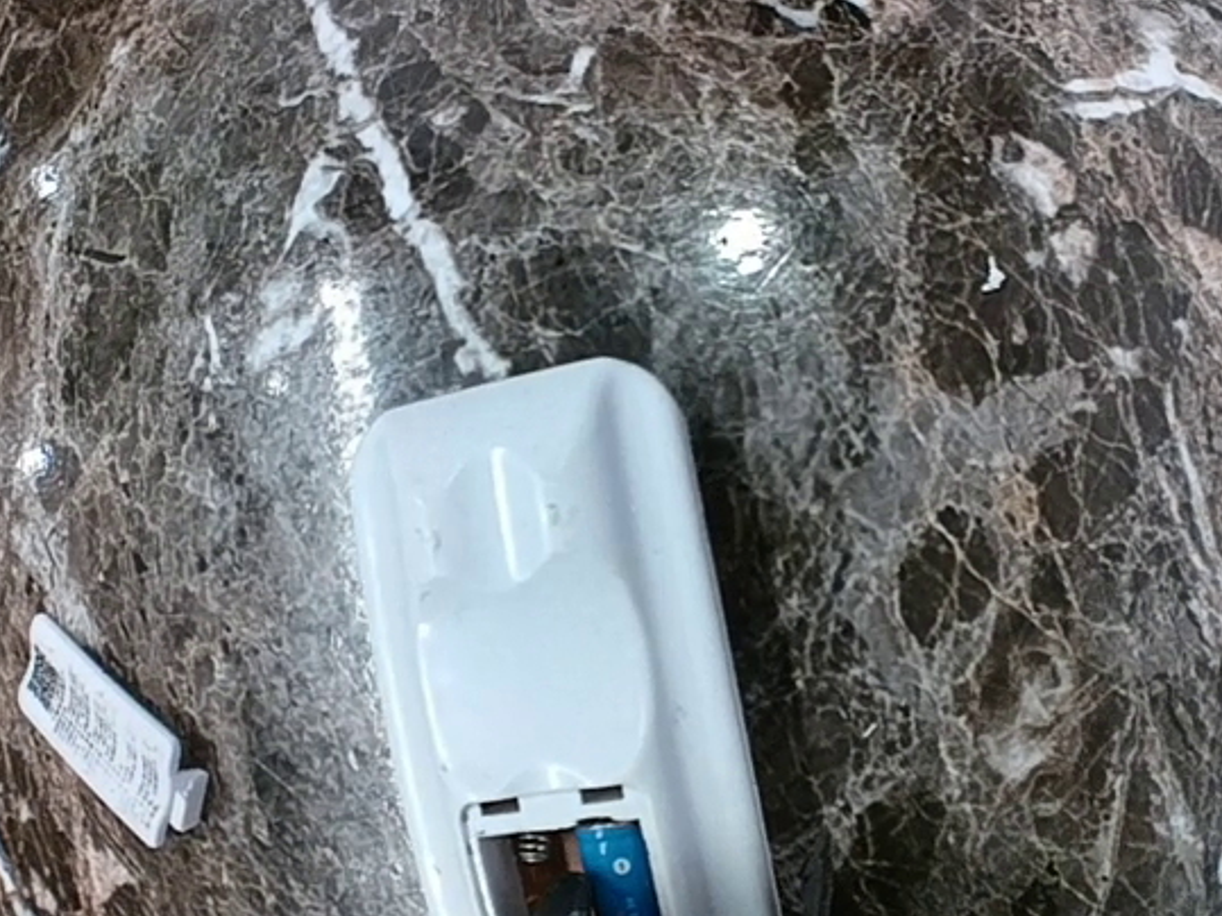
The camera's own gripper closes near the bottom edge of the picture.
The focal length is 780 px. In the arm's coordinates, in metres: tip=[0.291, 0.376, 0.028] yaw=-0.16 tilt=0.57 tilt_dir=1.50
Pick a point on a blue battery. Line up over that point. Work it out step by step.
Blue battery: pixel (613, 849)
Spot straight below the gripper: (697, 903)
Offset right in the picture ≈ -0.010 m
Offset up in the picture ≈ 0.010 m
Picture right, in the arm's axes = (cos(yaw), sin(yaw)) = (cos(-0.16), sin(-0.16)) = (0.987, -0.159)
Picture up, in the arm's axes = (-sin(yaw), cos(yaw)) = (0.159, 0.987)
Move = offset right × picture right + offset up × picture up = -0.010 × (0.987, -0.159) + 0.010 × (0.159, 0.987) = (-0.008, 0.011) m
Goal = tip + move = (0.291, 0.376) + (-0.008, 0.011) = (0.283, 0.387) m
Length of the move = √((-0.008)² + 0.011²) = 0.014 m
Lined up before the move (within 0.02 m)? 0.014 < 0.02, so yes
